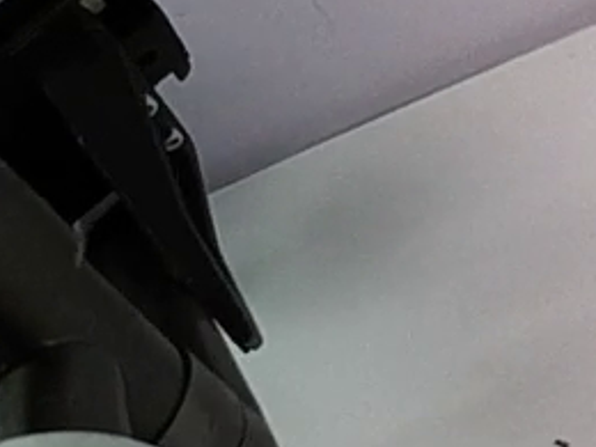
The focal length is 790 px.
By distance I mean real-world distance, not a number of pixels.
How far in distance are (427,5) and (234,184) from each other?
24.5cm

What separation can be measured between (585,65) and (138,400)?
0.680 m

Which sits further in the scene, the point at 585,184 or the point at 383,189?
the point at 383,189

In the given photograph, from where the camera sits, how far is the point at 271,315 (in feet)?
2.017

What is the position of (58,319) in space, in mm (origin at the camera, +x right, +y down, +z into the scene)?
(-30, 12, 95)

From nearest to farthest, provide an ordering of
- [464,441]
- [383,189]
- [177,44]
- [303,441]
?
[177,44] → [464,441] → [303,441] → [383,189]

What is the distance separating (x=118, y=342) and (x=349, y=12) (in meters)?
0.625

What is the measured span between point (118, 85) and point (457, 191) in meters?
0.497

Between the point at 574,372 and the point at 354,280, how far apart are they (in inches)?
7.44

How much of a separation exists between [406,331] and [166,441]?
46.6 centimetres

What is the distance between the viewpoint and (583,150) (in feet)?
2.051

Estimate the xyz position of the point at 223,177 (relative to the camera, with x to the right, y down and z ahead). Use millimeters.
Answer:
(-72, -44, 767)

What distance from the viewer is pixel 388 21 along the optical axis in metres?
0.703

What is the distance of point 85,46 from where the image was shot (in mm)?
174

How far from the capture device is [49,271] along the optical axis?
9.5cm

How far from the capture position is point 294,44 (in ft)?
2.282

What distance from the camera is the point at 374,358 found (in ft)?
1.819

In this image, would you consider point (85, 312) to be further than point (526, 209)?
No

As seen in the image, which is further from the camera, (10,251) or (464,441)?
(464,441)

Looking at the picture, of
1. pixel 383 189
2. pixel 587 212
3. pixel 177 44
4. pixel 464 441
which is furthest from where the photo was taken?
pixel 383 189

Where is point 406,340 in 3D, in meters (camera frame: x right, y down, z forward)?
(0.078, 0.081, 0.557)

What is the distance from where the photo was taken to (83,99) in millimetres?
173

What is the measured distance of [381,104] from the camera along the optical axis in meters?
0.756
